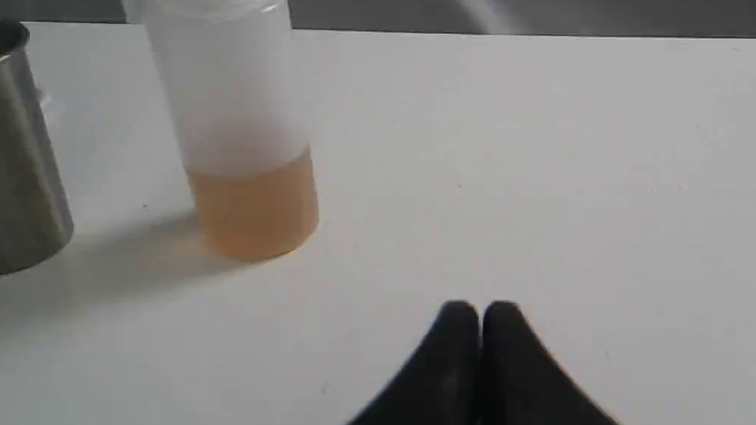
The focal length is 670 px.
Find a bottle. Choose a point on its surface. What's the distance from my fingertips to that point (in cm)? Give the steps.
Where the fingertips would meet: pixel (486, 355), depth ≈ 12.1 cm
Bottle: pixel (218, 14), depth ≈ 31.3 cm
Ahead = object depth − fingertip depth = 31.3 − 12.1 = 19.2 cm
Right of the fingertips ≈ -12.1 cm
Down from the fingertips ≈ -11.7 cm
Distance = √(ahead² + right² + down²) = √(19.2² + (-12.1)² + (-11.7)²) = 25.5 cm
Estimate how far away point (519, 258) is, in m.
0.396
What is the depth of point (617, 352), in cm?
33.9
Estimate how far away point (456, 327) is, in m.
0.105
